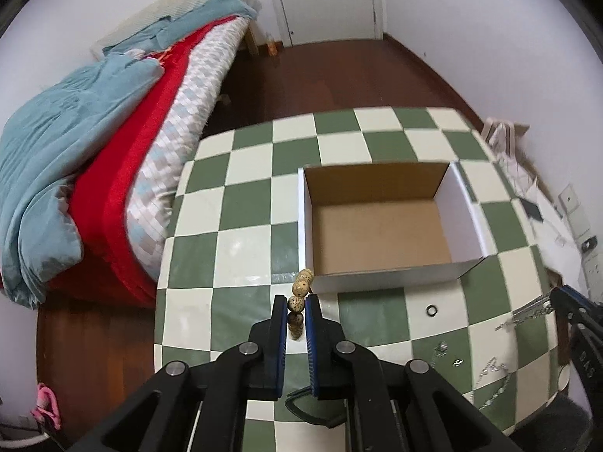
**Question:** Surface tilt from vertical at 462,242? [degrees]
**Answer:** 0

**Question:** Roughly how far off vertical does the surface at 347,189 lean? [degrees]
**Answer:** 3

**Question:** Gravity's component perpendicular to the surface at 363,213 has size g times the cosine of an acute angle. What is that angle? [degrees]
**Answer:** 0

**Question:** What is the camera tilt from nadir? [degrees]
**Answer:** 30

